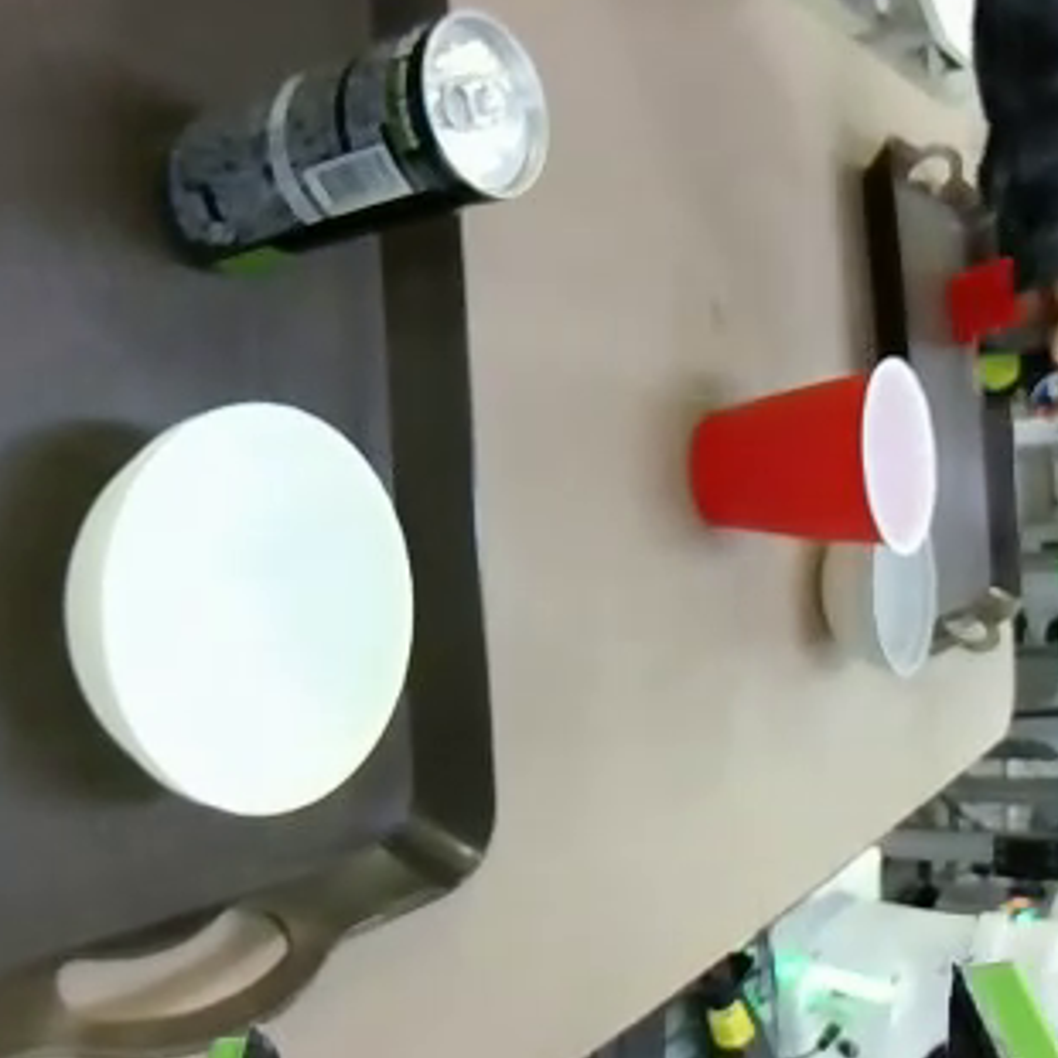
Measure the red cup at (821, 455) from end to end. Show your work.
Actual span ~ 13.1 cm
Edges: (691, 455), (933, 455)
Span in the image = 933 - 691 = 242 px
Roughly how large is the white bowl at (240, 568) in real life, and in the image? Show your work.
Actual span ~ 11.3 cm
Edges: (238, 407), (238, 813)
Span in the image = 813 - 407 = 406 px
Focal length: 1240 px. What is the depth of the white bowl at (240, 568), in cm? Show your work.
Depth = focal length * actual span / span in the image = 1240 * 11.3 / 406 = 34.5 cm
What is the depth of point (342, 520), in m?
0.372
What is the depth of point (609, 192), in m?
0.625
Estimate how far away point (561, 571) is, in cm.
57.6
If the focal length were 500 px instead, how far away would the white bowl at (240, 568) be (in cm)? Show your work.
Depth = focal length * actual span / span in the image = 500 * 11.3 / 406 = 13.9 cm
